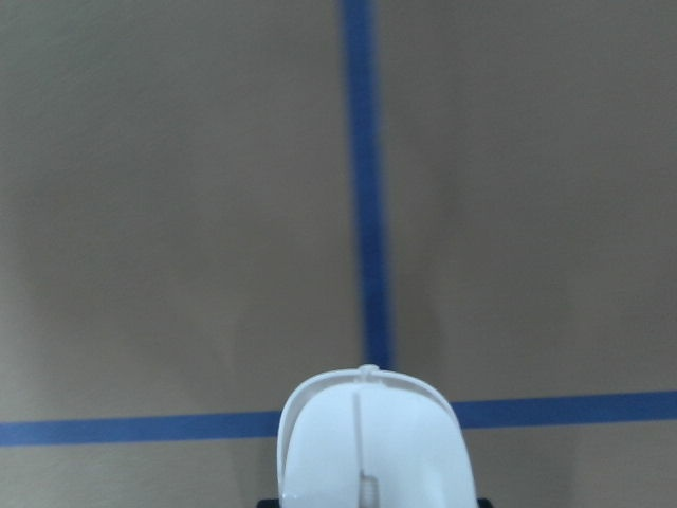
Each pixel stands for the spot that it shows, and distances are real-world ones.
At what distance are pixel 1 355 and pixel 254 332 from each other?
10.6 cm

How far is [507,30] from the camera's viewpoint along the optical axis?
16.2 centimetres

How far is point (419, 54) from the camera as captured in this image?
0.17 metres

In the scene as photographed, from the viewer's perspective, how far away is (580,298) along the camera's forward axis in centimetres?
17.4

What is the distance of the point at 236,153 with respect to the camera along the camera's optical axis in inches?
6.93

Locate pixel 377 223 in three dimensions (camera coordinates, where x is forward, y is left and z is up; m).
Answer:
(0.177, -0.014, 0.012)

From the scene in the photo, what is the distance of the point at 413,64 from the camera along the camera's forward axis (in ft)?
0.55

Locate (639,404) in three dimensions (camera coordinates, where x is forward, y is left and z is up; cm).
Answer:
(17.6, -10.9, -5.4)

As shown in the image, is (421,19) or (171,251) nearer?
(421,19)

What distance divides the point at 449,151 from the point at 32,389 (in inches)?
7.38

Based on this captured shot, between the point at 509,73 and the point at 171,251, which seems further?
the point at 171,251

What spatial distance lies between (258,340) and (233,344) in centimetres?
1.0

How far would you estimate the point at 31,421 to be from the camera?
7.83 inches

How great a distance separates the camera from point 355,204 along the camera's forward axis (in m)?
0.18

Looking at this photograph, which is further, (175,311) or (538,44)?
(175,311)

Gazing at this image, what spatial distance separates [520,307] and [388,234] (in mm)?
54

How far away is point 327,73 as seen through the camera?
17.1 cm

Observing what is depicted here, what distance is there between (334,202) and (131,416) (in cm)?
11.7

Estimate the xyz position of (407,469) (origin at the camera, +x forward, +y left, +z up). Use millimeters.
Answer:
(146, -21, -64)

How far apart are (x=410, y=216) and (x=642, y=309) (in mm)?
88

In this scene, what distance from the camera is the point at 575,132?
0.17 metres
